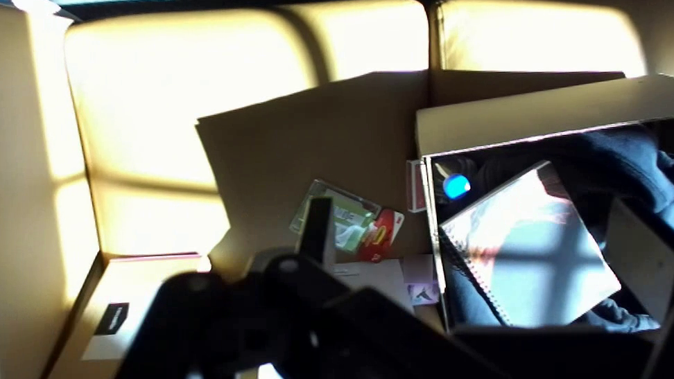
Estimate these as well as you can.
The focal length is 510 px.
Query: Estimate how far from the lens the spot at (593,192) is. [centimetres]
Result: 57.3 centimetres
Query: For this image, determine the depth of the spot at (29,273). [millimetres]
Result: 740 millimetres
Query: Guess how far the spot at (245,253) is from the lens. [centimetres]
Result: 87.9 centimetres
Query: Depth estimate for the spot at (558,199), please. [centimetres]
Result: 60.4 centimetres
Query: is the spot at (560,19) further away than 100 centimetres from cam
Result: no
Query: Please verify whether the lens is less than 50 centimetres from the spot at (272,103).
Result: no
